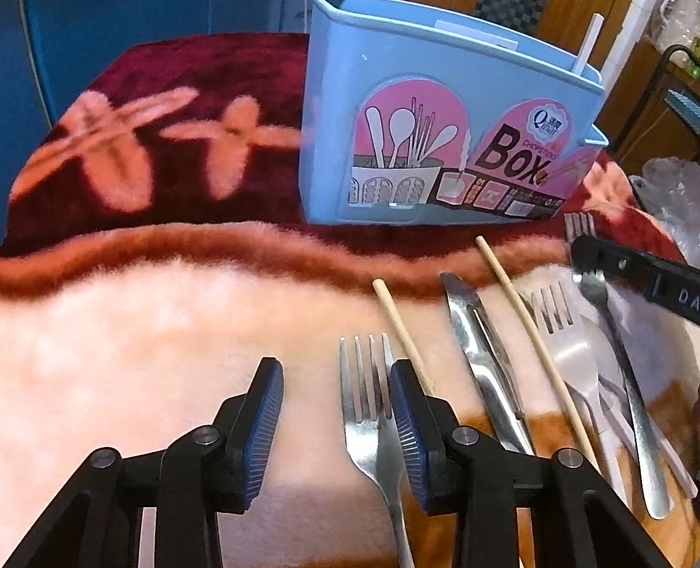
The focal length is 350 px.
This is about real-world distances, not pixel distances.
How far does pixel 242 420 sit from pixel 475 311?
0.377 feet

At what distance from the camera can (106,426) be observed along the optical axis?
0.338 ft

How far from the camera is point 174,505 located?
0.06 meters

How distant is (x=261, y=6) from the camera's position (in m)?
0.78

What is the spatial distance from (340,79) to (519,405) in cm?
15.2

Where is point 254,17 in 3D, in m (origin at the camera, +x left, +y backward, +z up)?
(0.272, -0.785, 0.770)

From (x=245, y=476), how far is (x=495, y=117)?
161 mm

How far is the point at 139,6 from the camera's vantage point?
16.64 inches

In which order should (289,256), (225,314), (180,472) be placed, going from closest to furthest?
1. (180,472)
2. (225,314)
3. (289,256)

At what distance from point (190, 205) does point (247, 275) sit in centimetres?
6.5

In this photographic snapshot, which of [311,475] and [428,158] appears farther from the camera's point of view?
[428,158]

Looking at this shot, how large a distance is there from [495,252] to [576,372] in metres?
0.08

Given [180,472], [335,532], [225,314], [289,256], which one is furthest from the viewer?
[289,256]

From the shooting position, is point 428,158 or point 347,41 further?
point 428,158

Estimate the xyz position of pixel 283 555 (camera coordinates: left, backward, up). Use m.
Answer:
(0.022, -0.093, -0.092)

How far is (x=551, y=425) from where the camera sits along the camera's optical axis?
0.437 feet

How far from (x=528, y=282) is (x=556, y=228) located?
0.07m

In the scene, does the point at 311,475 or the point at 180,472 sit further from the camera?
the point at 311,475

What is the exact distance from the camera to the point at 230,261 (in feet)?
0.50

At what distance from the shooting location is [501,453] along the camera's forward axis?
0.225 ft

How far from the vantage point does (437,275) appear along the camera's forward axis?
0.555 feet

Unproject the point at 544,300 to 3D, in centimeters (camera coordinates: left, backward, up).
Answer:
(-10.0, -16.3, -0.9)

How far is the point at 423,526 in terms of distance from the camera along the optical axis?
10.5cm
